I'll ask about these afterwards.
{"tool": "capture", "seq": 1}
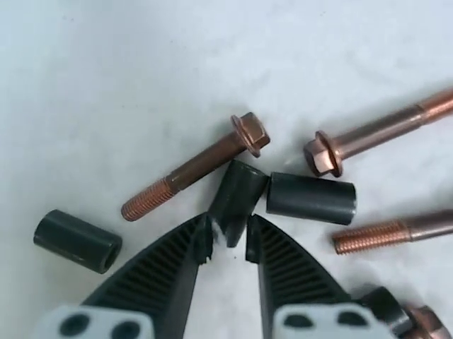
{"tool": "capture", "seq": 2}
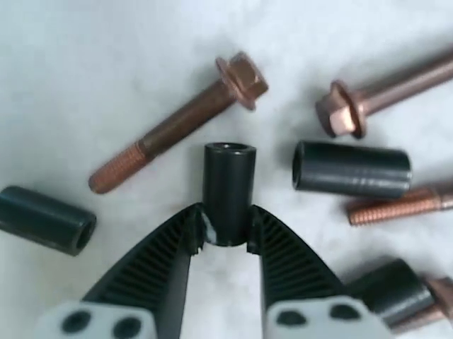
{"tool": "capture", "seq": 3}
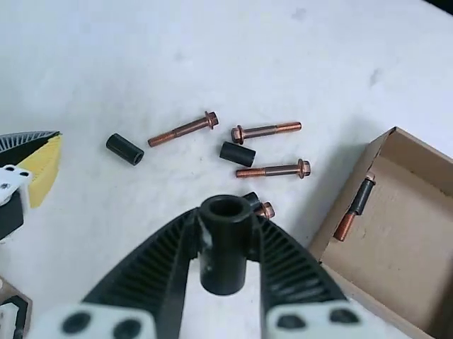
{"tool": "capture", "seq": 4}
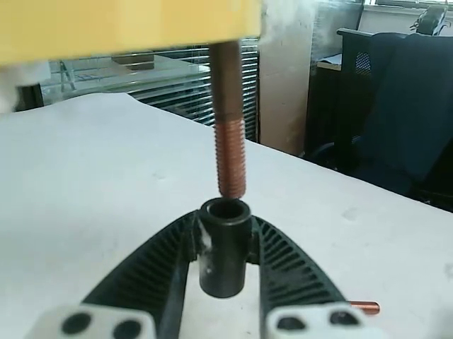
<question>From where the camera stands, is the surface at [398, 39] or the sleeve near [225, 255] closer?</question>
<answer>the sleeve near [225, 255]</answer>
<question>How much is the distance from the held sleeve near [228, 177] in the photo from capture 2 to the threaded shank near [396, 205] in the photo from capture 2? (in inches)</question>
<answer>roughly 2.2 inches</answer>
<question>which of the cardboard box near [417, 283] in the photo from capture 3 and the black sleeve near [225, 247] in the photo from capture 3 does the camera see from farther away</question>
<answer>the cardboard box</answer>
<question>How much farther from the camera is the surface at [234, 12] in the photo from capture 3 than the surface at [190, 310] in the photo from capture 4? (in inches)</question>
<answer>4.1 inches</answer>
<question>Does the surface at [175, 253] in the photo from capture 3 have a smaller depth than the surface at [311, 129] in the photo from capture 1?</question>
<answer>yes</answer>
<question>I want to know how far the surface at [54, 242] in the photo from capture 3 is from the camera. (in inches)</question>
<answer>roughly 11.7 inches</answer>
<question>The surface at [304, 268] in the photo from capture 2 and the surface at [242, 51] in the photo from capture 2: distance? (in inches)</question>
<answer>roughly 2.7 inches</answer>
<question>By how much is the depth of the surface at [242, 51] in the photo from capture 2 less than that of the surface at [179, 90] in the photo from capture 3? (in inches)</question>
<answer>9.2 inches</answer>
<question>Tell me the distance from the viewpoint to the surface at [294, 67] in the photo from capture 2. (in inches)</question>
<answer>roughly 3.9 inches</answer>
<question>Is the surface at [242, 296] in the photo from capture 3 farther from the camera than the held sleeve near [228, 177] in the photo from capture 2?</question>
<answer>yes</answer>
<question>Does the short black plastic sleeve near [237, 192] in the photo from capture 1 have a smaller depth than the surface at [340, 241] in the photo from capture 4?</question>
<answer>yes</answer>
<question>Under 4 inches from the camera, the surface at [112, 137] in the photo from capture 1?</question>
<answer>no</answer>
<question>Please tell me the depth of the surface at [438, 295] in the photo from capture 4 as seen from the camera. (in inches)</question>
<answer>roughly 10.9 inches</answer>
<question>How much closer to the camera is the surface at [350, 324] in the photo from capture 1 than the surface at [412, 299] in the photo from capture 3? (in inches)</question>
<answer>9.1 inches</answer>
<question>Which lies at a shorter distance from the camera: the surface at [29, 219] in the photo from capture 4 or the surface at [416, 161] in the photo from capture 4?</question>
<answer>the surface at [29, 219] in the photo from capture 4</answer>
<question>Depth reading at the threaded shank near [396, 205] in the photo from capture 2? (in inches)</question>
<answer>roughly 4.1 inches</answer>
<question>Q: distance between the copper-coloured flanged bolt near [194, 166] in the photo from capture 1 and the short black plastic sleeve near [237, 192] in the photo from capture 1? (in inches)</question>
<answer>roughly 0.8 inches</answer>
